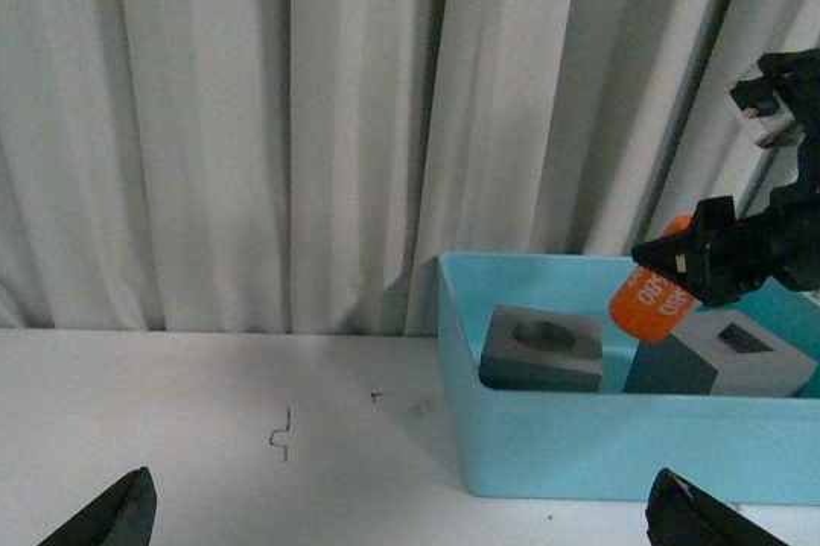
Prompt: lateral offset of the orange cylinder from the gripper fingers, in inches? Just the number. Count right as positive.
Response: 7.9

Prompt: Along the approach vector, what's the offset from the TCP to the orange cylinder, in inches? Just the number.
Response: 11.2

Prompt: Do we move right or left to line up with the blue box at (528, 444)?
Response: right

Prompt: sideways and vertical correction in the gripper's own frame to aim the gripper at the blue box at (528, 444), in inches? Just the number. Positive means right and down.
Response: [5.0, 7.8]

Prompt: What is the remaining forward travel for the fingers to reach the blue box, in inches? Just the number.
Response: 10.0

